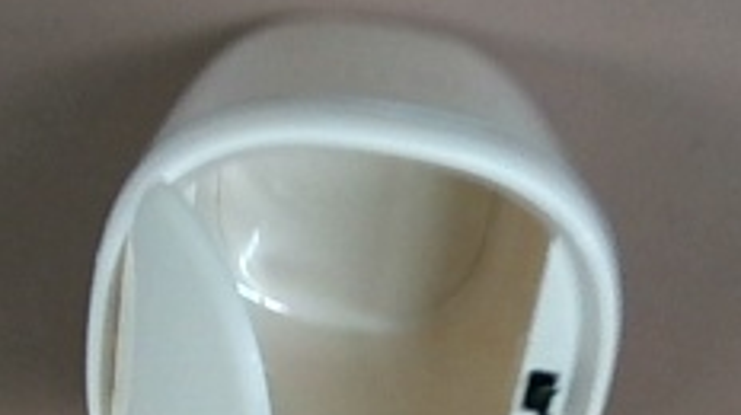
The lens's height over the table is 407 mm.
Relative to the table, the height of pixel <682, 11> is 0 mm.
